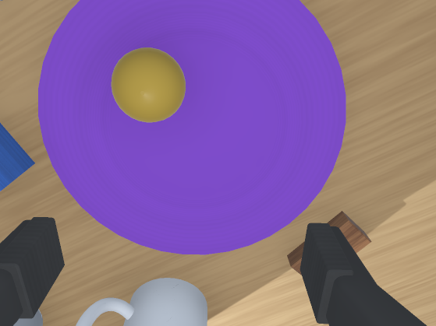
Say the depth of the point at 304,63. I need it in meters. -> Around 0.21 m
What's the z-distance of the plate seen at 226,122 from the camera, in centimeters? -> Around 23 cm
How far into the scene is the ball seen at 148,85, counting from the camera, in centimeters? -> Around 18 cm
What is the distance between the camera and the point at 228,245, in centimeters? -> Around 26 cm
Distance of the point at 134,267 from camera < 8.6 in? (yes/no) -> No
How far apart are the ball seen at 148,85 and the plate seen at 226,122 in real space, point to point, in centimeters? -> Around 7 cm
